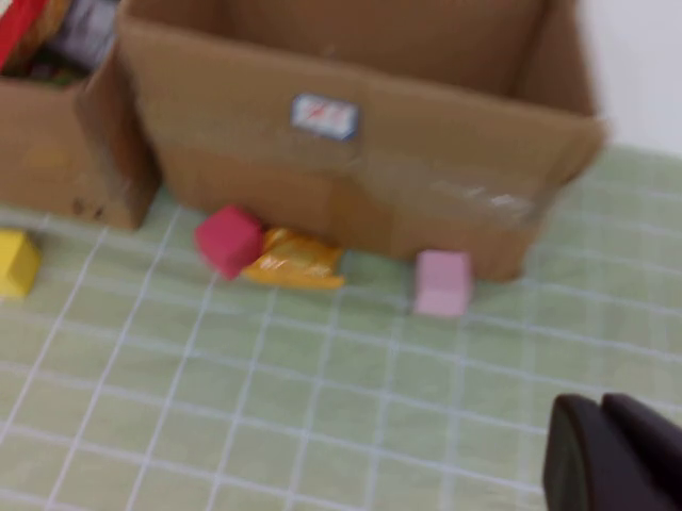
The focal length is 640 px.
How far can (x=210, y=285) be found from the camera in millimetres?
505

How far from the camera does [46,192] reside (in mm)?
493

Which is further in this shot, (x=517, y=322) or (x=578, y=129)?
(x=517, y=322)

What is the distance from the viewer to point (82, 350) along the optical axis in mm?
470

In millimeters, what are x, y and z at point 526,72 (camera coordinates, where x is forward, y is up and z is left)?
(522, 158, -150)

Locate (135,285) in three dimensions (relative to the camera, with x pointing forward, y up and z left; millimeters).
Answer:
(500, -13, 157)

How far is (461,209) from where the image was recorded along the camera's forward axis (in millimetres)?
442

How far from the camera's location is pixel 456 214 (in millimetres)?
448

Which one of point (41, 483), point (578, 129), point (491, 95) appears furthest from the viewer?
point (491, 95)

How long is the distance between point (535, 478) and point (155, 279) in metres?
0.313

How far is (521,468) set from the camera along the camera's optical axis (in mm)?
444

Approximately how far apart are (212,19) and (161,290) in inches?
8.78

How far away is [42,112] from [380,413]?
0.301 metres

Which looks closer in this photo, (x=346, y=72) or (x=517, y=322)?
(x=346, y=72)

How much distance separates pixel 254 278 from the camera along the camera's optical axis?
20.13 inches

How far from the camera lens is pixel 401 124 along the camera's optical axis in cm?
38.6

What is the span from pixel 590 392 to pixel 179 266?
1.070 ft

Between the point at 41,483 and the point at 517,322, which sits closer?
the point at 41,483

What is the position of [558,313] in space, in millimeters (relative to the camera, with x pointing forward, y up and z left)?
(513, -35, -174)

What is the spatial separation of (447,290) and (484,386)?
0.248 ft

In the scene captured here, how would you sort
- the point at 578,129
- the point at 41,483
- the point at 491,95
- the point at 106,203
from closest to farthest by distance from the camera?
the point at 578,129, the point at 41,483, the point at 106,203, the point at 491,95

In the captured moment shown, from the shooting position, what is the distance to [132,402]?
453 millimetres

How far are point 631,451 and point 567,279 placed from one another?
0.460 meters
